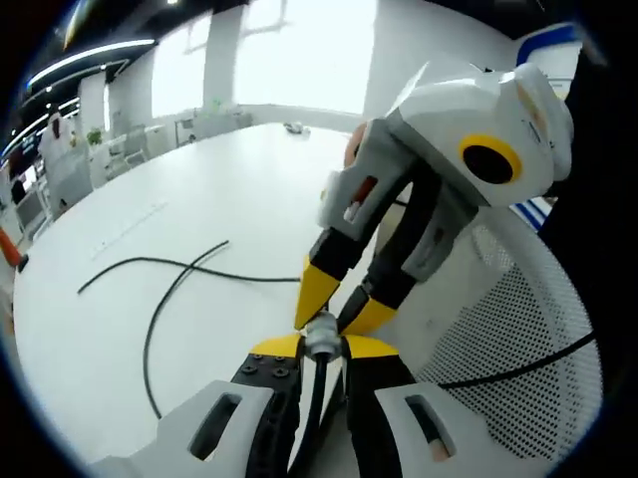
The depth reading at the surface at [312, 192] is 59.9 cm.
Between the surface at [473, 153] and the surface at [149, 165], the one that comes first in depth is the surface at [473, 153].
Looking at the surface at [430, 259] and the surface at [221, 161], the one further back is the surface at [221, 161].
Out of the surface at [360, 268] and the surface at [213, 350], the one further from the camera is the surface at [360, 268].
